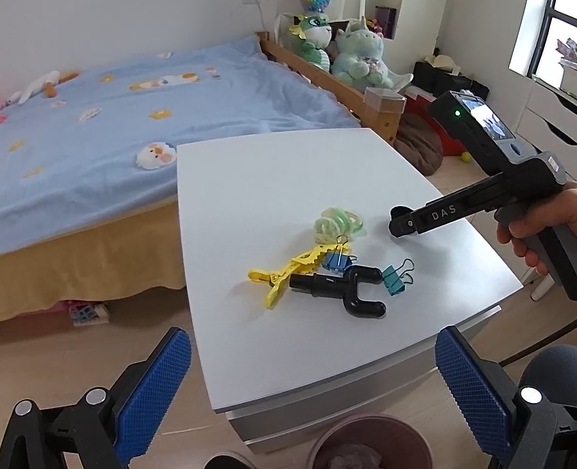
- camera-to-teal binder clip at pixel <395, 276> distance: 26 centimeters
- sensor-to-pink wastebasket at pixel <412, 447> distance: 39 centimeters
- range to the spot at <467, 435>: 53 centimeters
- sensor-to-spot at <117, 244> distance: 52 centimeters
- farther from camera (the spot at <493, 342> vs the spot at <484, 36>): the spot at <484, 36>
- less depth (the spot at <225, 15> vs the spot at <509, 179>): the spot at <509, 179>
